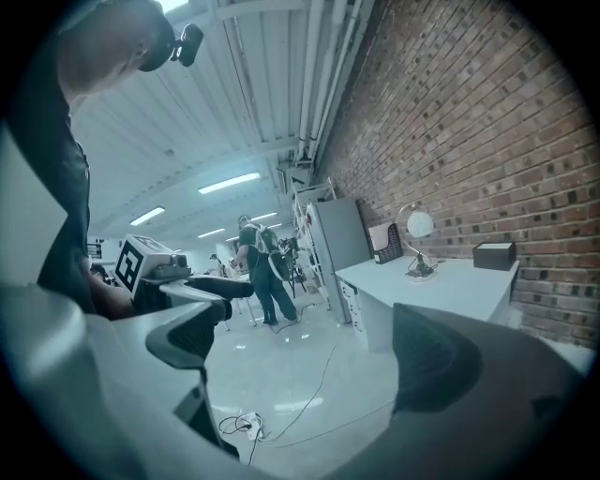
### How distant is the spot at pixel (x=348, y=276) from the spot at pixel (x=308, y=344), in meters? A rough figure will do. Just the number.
0.9

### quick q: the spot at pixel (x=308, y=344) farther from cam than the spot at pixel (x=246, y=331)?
No

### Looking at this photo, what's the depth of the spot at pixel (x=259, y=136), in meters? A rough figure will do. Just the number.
1.9

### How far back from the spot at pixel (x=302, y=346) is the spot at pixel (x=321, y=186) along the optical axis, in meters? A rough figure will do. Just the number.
0.8

